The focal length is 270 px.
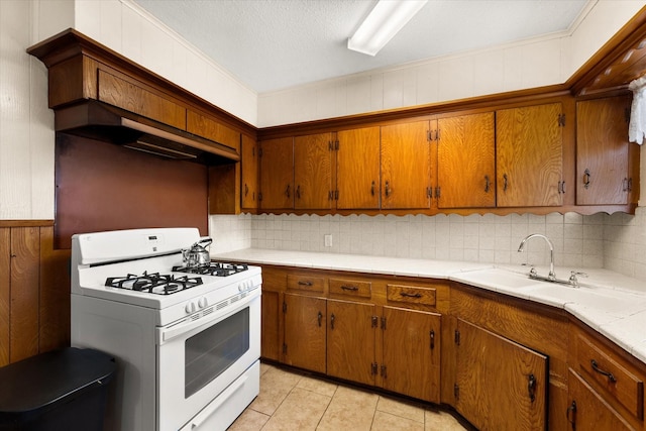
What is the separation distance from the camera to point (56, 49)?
146 cm

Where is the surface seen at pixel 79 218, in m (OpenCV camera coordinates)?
(-1.49, 0.02, 1.66)

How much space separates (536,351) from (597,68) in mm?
1577

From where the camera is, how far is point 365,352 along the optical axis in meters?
2.07

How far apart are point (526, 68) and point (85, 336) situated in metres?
3.51

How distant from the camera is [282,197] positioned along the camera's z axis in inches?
109

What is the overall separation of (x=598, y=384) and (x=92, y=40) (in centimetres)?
279

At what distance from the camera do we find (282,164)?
2.78 metres

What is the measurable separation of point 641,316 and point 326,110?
263 centimetres

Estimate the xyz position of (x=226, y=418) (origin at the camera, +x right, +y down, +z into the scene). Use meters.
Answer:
(-0.59, 1.25, 1.67)

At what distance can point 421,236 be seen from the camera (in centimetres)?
252

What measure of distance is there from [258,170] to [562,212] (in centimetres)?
260

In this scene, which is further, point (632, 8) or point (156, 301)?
point (632, 8)

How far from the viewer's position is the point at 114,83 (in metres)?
1.57

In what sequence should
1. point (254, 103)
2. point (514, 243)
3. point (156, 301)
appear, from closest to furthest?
point (156, 301), point (514, 243), point (254, 103)

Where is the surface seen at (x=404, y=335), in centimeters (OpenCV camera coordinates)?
(58, 86, 196)

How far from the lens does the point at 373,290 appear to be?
80.7 inches

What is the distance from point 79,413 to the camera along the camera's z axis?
110cm

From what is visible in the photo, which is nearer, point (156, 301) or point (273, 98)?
point (156, 301)

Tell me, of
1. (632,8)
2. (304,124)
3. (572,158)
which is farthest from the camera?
(304,124)

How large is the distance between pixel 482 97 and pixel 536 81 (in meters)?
0.55

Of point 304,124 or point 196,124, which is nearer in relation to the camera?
point 196,124

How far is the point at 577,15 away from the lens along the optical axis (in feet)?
6.27
